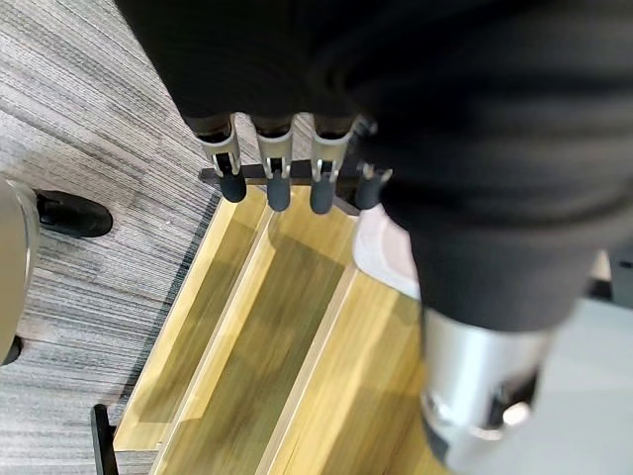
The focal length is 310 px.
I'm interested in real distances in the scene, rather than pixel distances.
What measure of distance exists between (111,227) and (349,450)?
0.516m

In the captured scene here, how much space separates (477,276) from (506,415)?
62mm

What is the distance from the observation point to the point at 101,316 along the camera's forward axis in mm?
564

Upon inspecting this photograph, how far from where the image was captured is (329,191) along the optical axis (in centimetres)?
15.9

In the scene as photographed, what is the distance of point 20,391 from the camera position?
51.4cm

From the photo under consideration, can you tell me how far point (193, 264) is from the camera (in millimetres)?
560

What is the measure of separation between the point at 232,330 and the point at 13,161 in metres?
0.417

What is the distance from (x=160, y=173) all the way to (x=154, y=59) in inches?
22.66

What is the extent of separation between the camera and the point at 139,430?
1.797 ft

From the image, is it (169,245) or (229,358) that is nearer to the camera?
(229,358)

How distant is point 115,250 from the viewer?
0.555 meters

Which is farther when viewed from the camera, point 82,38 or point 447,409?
point 82,38

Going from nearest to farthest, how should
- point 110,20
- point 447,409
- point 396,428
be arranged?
point 447,409 → point 396,428 → point 110,20

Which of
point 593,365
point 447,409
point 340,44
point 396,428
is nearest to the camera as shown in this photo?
point 340,44

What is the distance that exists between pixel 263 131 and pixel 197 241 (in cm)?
55.7

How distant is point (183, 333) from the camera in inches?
22.10

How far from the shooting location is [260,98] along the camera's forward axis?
0.075 metres

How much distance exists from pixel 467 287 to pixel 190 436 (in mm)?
477

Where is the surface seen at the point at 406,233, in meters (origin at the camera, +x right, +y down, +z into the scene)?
(0.020, -0.006, 0.073)

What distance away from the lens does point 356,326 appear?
1.025 ft

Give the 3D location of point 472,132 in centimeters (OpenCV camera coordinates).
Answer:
(2.2, -1.8, 4.5)

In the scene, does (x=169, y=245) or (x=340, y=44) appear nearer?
(x=340, y=44)

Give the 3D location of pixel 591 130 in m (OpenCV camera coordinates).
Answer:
(0.038, -0.018, 0.043)
